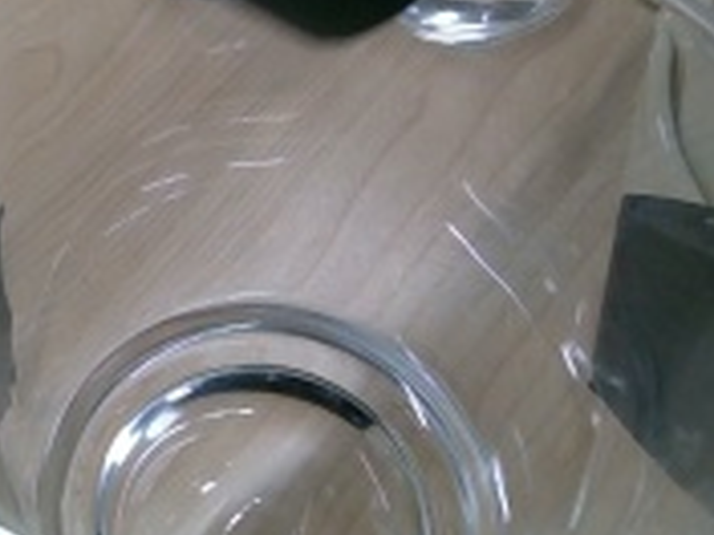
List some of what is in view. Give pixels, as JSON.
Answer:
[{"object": "glass", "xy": [367, 362]}]

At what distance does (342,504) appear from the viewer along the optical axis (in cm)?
16.6

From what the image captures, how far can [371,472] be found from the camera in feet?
0.553

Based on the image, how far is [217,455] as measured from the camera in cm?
16.6

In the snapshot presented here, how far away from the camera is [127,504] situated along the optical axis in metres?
0.155

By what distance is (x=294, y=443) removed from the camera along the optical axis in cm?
16.9

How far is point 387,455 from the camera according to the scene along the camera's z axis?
17.0cm

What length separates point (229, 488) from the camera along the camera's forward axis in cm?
16.4

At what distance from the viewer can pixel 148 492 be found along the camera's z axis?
0.522ft
